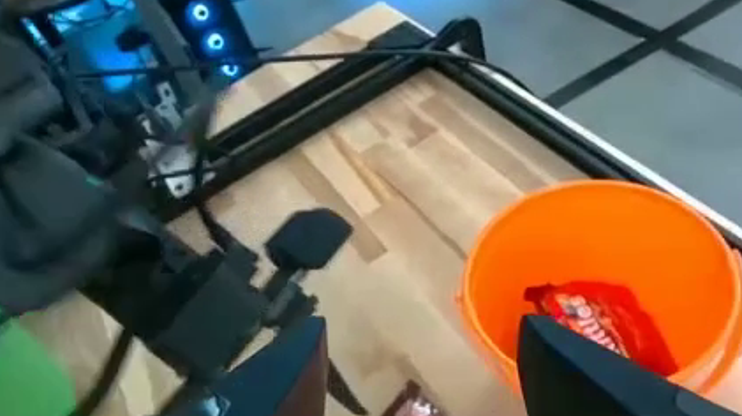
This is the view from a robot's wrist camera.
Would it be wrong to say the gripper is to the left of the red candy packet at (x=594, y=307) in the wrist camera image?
No
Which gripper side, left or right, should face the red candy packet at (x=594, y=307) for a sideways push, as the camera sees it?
Right
